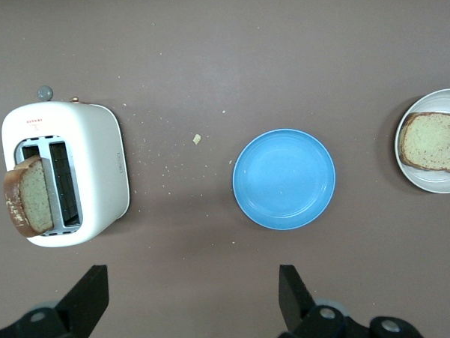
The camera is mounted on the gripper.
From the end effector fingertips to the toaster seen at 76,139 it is 0.333 m.
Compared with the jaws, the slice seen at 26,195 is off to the left.
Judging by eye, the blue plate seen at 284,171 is 0.576 m from the camera.
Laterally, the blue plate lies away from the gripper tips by 0.151 m to the right.
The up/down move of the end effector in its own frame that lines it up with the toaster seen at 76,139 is 0.072 m up.
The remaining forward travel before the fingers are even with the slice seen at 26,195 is 0.222 m.
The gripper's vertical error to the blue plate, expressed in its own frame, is 0.006 m up.
